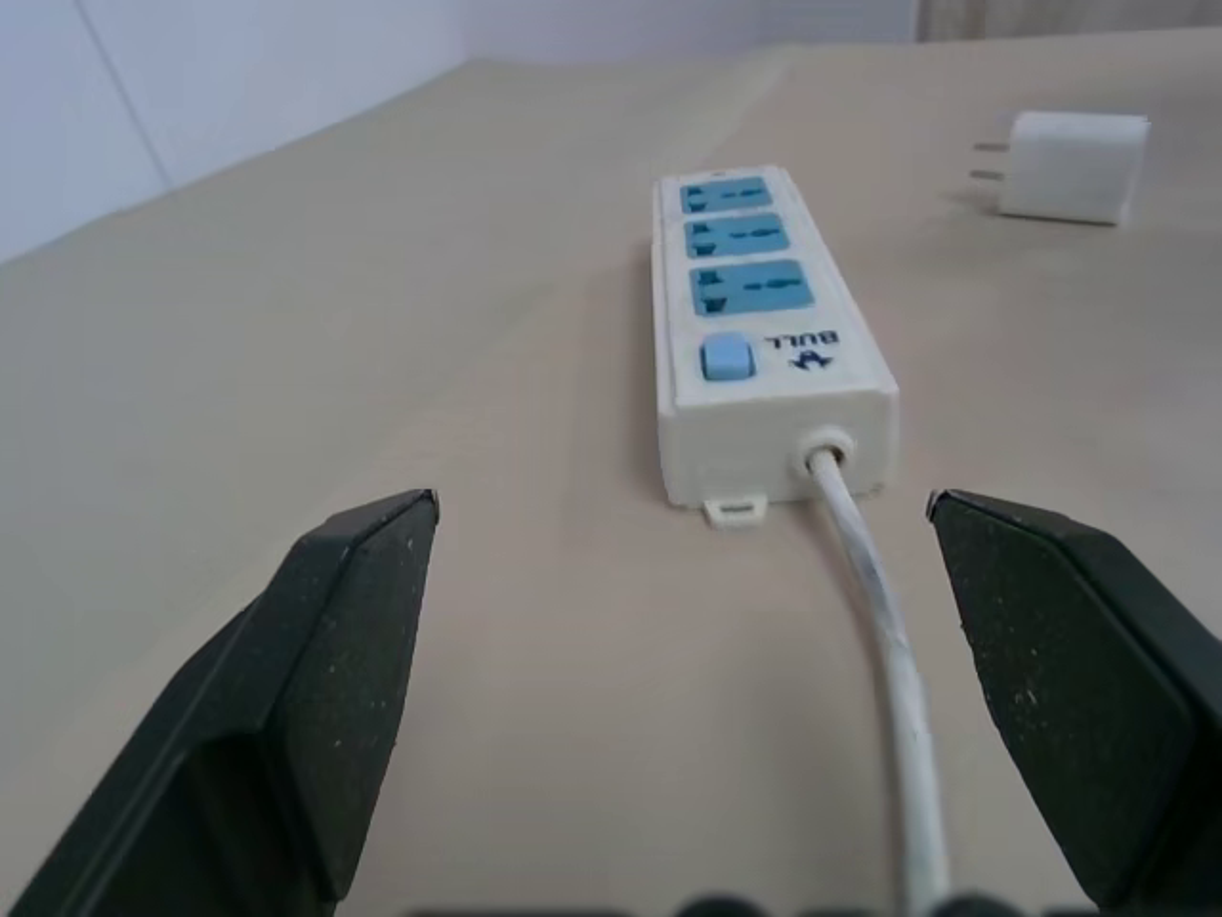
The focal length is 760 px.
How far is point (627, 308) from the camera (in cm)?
29.4
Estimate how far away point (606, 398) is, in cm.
24.6
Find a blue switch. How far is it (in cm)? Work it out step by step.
Location: (728, 362)
Opposite edges: (701, 357), (751, 357)
Apparent size = 751 - 701 = 50 px
Physical size ≈ 1.2 cm
Depth = focal length · physical size / apparent size = 760 · 1.2 / 50 = 18.2 cm
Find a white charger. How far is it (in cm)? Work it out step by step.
Location: (1072, 161)
Opposite edges: (1054, 219), (1064, 112)
Apparent size = √((1064 - 1054)² + (219 - 112)²) = 107 px
Physical size ≈ 3.9 cm
Depth = focal length · physical size / apparent size = 760 · 3.9 / 107 = 27.7 cm
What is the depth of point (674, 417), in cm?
17.8
